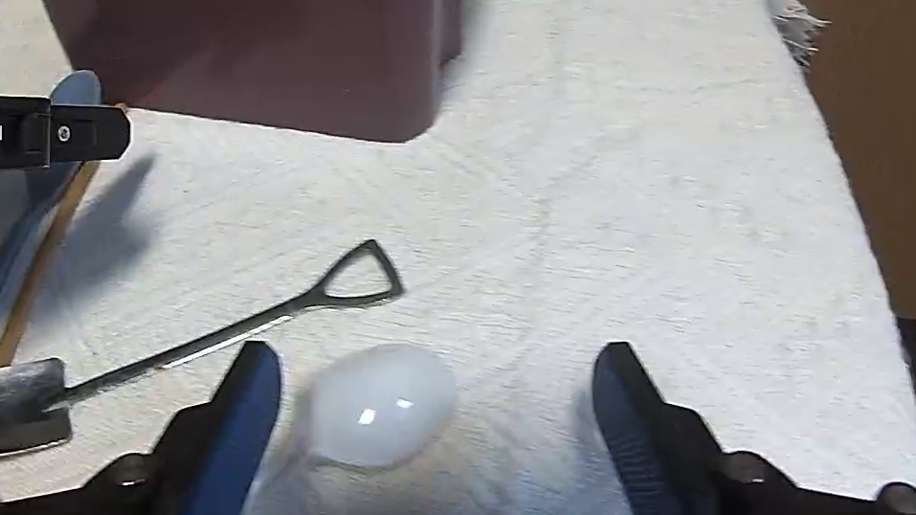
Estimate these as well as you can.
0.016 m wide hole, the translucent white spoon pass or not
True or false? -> false
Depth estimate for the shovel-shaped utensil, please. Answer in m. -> 0.139
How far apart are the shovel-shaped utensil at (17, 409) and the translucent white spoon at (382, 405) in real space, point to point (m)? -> 0.115
